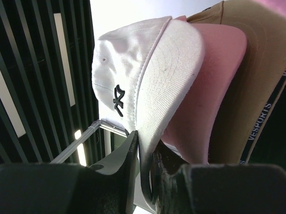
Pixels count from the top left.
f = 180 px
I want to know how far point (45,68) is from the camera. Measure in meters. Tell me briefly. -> I'd estimate 2.03m.
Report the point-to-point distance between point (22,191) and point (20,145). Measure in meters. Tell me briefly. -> About 2.45m, straight-line.
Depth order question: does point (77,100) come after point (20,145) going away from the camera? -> Yes.
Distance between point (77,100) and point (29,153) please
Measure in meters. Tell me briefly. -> I get 0.97m.
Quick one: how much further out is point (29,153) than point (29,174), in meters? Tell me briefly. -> Roughly 2.16m.
